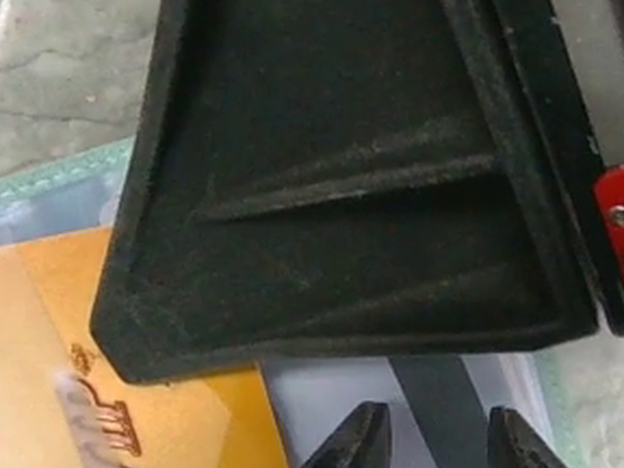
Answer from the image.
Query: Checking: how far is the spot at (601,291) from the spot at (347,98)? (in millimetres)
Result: Just about 37 millimetres.
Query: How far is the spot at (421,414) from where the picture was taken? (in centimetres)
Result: 16.4 centimetres from the camera.
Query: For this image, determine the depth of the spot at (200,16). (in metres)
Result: Approximately 0.104 metres.
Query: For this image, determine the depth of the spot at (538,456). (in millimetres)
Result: I'd say 121 millimetres.
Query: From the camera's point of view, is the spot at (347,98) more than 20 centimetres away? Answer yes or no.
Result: no
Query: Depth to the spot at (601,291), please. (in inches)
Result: Around 3.6 inches.
